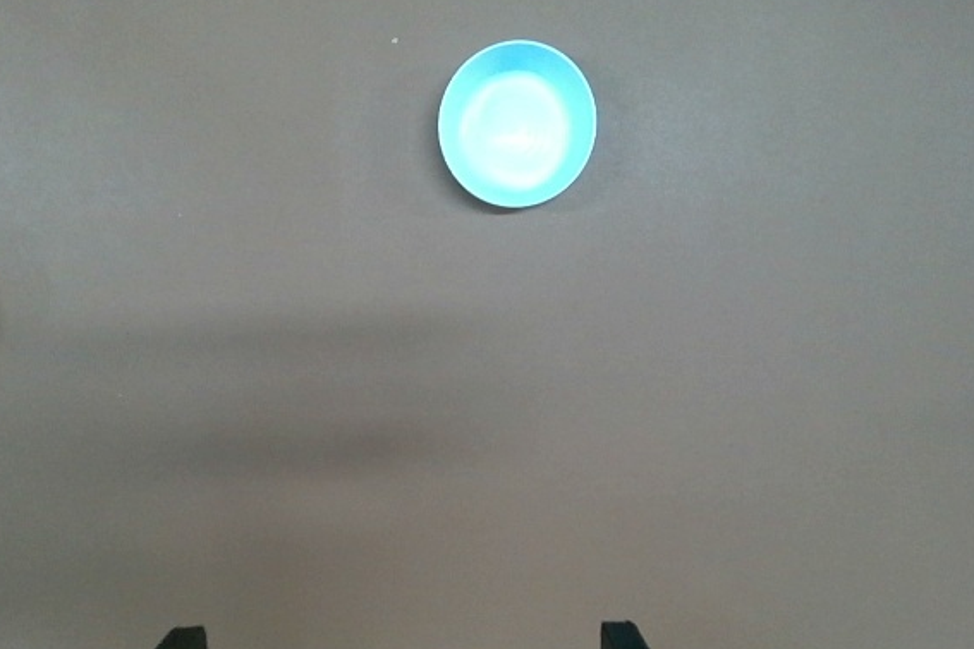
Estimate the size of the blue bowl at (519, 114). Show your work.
Actual size ≈ 12.4 cm
Edge pixels: (517, 40), (517, 206)
Size in pixels = 206 − 40 = 166 px
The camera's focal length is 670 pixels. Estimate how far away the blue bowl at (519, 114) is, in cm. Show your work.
Distance = focal length × actual size ÷ size in pixels = 670 × 12.4 ÷ 166 = 50.0 cm
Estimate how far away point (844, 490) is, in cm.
60.1
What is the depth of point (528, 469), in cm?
61.2
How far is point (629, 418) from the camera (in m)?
0.596
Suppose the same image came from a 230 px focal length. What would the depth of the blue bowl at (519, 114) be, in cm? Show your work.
Distance = focal length × actual size ÷ size in pixels = 230 × 12.4 ÷ 166 = 17.2 cm
